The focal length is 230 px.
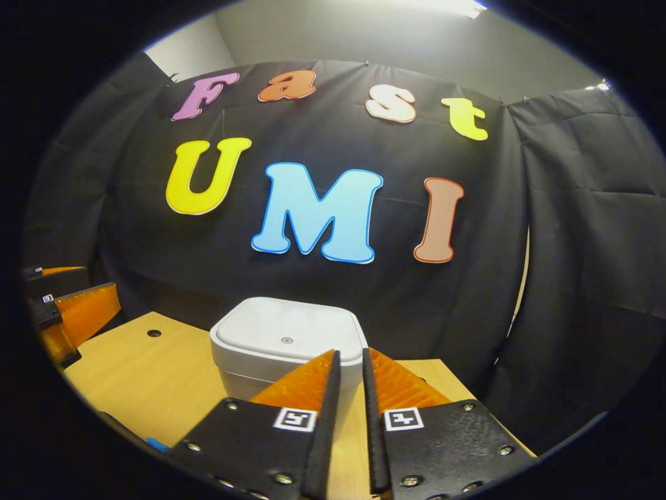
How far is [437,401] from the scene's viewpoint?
0.07m

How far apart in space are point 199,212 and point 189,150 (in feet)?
0.94

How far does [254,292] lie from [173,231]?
1.239ft

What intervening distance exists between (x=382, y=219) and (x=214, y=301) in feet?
1.94

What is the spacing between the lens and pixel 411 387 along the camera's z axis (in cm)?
8.0

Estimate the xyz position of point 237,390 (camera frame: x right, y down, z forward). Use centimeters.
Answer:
(-13.3, 20.6, 21.6)

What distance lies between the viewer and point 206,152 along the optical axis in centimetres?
59.6

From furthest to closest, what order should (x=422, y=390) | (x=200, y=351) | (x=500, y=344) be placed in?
(x=500, y=344)
(x=200, y=351)
(x=422, y=390)

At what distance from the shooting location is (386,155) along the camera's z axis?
0.60 m

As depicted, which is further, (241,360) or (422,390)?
(241,360)

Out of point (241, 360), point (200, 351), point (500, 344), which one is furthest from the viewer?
point (500, 344)

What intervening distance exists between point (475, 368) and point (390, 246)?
24.87 inches

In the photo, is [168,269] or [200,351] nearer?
[200,351]

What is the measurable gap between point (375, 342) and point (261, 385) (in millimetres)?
524

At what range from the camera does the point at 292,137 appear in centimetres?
60.2

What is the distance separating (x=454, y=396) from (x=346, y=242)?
1.943 feet

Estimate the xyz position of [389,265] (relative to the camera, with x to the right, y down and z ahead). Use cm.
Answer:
(16.3, 5.1, 62.6)

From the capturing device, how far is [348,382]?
0.21 m

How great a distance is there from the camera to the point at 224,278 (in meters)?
0.62

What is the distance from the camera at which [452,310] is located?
2.130 feet

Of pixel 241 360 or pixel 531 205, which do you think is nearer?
pixel 241 360

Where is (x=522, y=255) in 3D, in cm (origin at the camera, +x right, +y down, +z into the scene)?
(63.0, 1.7, 54.3)

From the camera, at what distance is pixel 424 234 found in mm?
620
